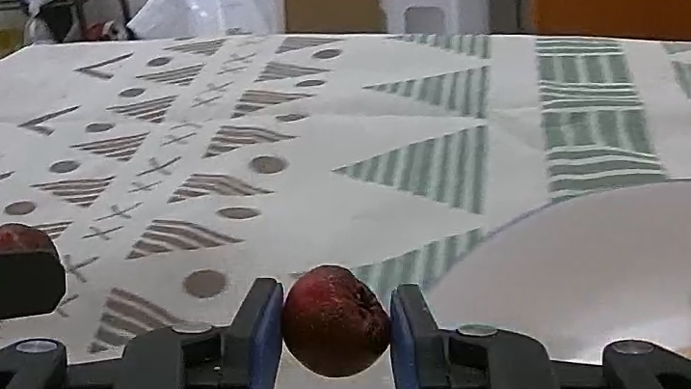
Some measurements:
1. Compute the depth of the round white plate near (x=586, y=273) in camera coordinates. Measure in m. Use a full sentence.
The round white plate near (x=586, y=273) has a depth from the camera of 0.240 m.
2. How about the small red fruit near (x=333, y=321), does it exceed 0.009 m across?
Yes.
